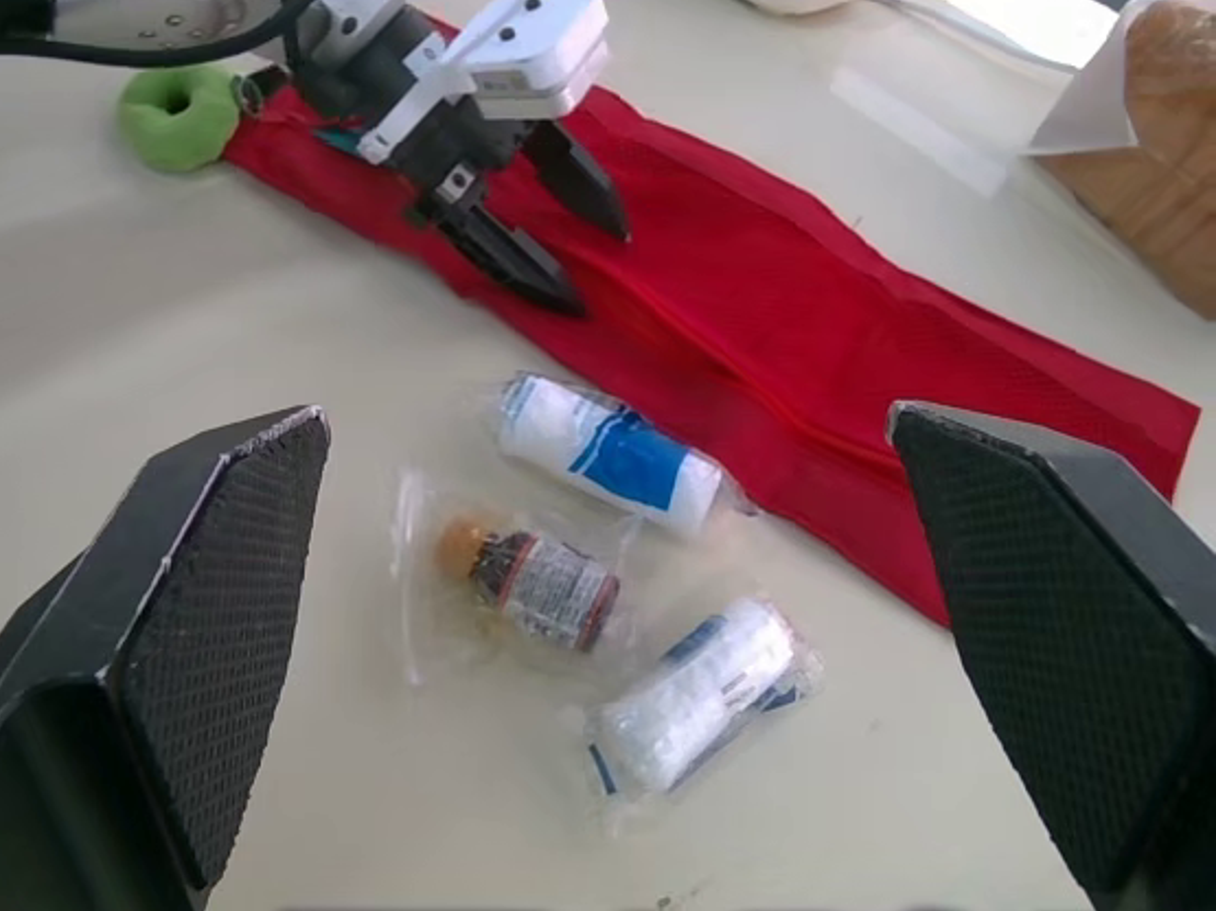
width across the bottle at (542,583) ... 29 millimeters
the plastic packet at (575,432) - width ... 34 millimeters
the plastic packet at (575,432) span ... 99 millimeters
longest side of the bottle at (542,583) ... 62 millimeters
